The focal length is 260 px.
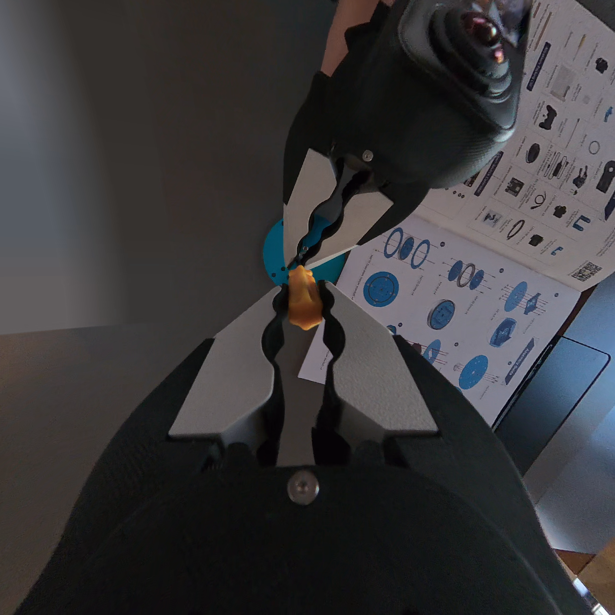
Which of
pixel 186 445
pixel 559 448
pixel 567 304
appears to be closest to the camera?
pixel 186 445

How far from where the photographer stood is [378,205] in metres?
0.171

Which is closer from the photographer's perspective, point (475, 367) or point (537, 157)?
point (537, 157)

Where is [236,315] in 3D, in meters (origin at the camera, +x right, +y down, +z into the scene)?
(-0.075, 0.008, 0.272)

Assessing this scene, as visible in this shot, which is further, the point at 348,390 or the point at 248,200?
the point at 248,200

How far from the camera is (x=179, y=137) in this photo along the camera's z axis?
0.219 m

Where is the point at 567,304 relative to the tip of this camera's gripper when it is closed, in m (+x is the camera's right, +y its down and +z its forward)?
(0.313, 0.010, 0.157)

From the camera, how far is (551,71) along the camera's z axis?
22.7 cm

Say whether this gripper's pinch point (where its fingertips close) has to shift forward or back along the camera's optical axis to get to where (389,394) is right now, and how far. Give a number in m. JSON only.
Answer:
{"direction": "back", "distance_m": 0.080}

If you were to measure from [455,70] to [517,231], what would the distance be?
10.82 inches

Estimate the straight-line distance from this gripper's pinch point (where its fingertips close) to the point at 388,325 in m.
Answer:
0.173

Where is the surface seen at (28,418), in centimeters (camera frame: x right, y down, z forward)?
(-30.2, 12.1, 28.0)

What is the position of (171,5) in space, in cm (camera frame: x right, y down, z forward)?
(-10.1, -22.5, 19.2)

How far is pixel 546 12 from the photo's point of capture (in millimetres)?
217

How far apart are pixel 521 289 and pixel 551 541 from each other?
5.523 feet

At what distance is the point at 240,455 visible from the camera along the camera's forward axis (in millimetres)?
58

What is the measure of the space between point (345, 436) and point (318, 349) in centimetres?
22.2

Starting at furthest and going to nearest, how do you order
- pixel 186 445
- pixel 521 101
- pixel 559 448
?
pixel 559 448, pixel 521 101, pixel 186 445

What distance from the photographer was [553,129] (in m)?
0.236

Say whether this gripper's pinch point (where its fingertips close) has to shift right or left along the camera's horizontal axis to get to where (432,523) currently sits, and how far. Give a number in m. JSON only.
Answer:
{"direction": "right", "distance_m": 0.024}

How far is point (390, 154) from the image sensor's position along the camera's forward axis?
76mm

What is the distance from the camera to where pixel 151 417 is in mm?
67

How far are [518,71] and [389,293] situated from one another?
22.0cm

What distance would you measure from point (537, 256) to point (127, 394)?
1.555ft

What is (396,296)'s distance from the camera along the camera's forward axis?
28.5 cm

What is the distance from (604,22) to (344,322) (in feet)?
1.231
